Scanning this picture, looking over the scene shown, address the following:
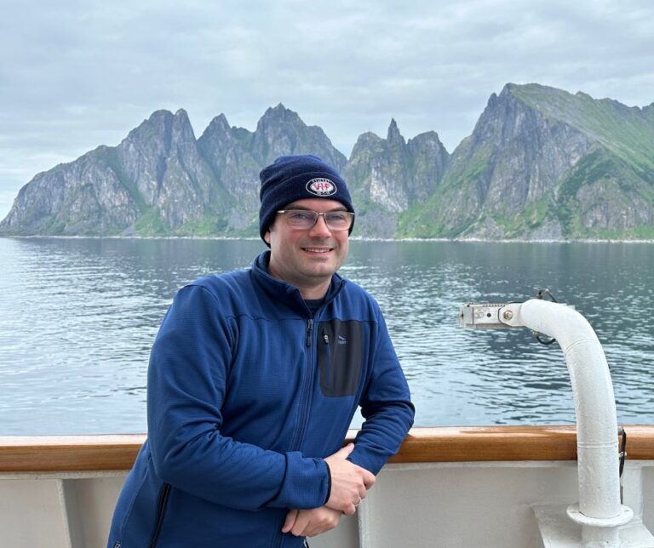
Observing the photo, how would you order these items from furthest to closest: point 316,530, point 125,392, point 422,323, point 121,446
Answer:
1. point 422,323
2. point 125,392
3. point 121,446
4. point 316,530

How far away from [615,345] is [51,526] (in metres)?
45.6

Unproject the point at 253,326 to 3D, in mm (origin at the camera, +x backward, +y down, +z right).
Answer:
(-2076, 172, -242)

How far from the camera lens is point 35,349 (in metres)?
47.1

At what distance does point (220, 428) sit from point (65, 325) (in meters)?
58.2

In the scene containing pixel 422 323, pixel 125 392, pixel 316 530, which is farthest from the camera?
pixel 422 323

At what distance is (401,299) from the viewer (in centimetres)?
6575

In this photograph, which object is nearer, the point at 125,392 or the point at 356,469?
the point at 356,469

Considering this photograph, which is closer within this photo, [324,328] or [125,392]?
[324,328]

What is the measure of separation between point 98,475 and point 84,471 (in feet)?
0.20

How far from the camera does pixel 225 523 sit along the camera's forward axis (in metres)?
2.03

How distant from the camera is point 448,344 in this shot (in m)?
44.0

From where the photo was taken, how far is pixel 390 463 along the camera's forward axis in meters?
2.68

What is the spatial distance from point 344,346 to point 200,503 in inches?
27.8

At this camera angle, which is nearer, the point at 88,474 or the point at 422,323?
the point at 88,474

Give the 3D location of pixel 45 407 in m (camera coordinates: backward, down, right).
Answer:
(-32.22, 6.80, -14.36)

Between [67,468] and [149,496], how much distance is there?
73 centimetres

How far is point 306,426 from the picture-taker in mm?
2104

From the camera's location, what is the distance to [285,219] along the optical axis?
224cm

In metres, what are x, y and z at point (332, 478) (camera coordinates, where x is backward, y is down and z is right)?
(-2.05, 0.67, 0.02)

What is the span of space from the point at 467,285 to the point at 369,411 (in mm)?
76908

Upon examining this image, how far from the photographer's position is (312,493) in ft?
6.56

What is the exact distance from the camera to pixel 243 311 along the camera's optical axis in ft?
6.83
